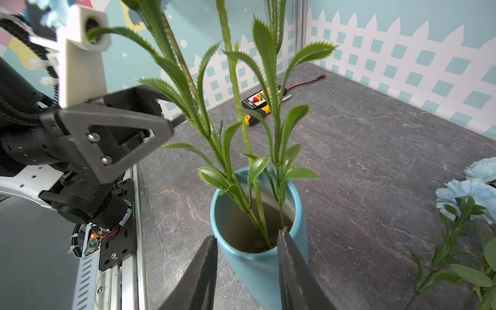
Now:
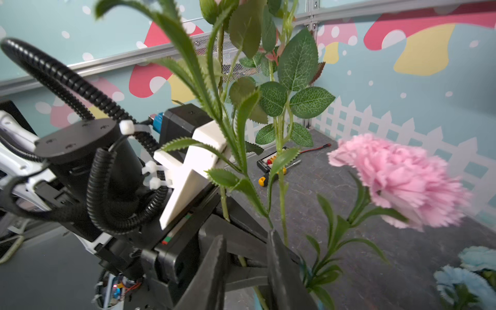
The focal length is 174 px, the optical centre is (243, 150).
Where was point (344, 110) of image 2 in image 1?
[342, 30]
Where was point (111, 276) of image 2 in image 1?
[88, 228]
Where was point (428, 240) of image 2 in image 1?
[429, 161]
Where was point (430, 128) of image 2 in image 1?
[448, 30]
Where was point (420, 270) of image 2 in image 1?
[419, 190]
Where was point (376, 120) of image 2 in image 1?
[381, 35]
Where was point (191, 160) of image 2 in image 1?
moved
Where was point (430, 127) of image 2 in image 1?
[448, 28]
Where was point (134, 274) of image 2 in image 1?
[109, 223]
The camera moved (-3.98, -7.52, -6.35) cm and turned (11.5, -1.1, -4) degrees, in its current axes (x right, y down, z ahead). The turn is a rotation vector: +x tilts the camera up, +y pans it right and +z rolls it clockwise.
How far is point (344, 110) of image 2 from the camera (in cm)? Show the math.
Same point in image 1: (342, 30)
Lens distortion: small, but non-square pixels can throw off triangulation
Depth ~ 68.0 cm
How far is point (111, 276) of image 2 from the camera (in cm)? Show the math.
Same point in image 1: (88, 228)
Lens distortion: small, but non-square pixels can throw off triangulation
Depth ~ 43.9 cm
